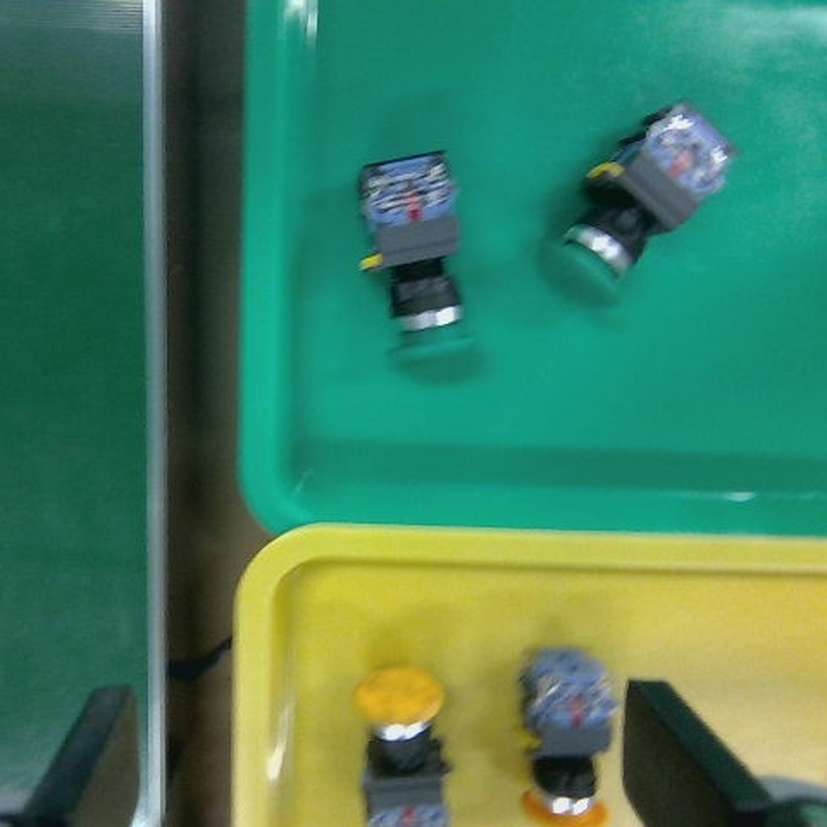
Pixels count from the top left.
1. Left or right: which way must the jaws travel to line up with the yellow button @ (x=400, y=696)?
Right.
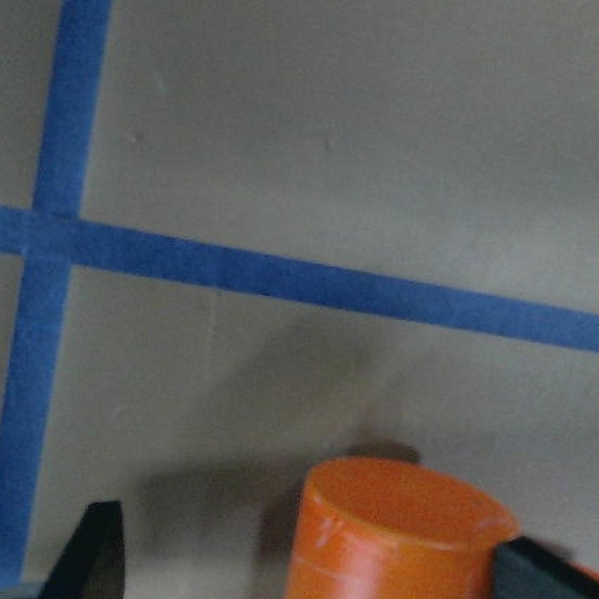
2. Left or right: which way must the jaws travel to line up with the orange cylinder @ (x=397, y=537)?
Right.
